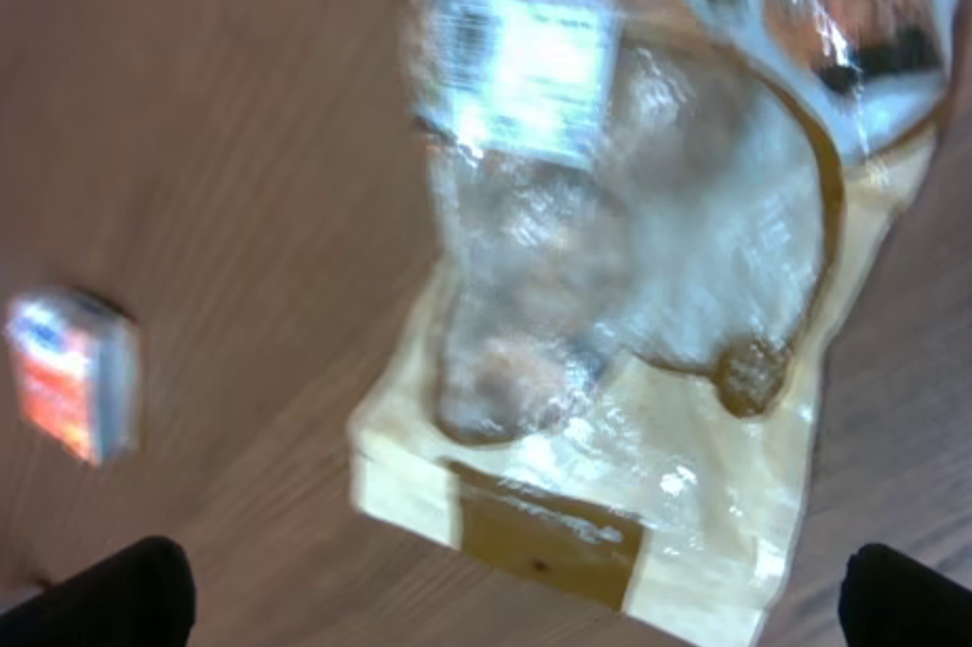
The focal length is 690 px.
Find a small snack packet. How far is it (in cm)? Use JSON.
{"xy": [70, 336], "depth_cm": 31.1}
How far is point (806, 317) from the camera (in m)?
0.180
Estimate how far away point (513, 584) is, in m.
0.272
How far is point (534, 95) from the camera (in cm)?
18.2
